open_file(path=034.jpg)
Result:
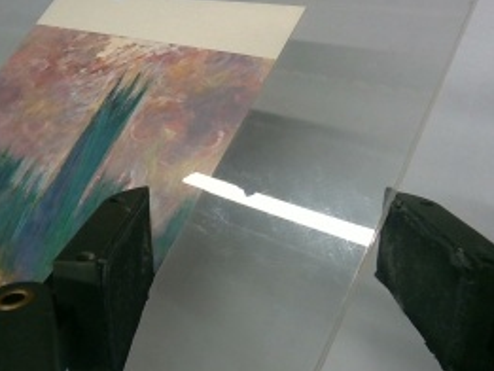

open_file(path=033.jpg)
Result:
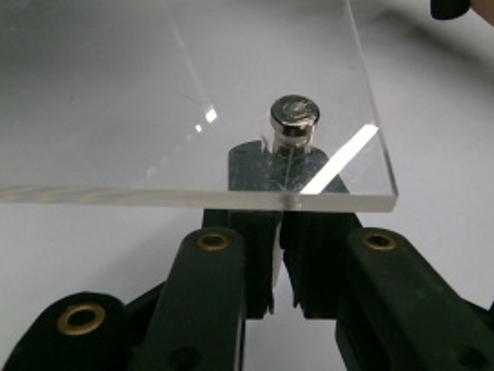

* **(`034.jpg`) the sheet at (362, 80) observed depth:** 172 mm
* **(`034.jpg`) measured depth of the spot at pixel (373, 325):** 135 mm
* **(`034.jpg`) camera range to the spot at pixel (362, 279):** 142 mm
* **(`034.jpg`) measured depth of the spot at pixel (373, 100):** 166 mm
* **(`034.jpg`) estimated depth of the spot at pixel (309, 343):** 140 mm
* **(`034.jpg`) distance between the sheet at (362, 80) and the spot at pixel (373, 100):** 12 mm
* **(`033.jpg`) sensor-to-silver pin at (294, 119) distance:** 79 mm
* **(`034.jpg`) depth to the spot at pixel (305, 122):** 174 mm
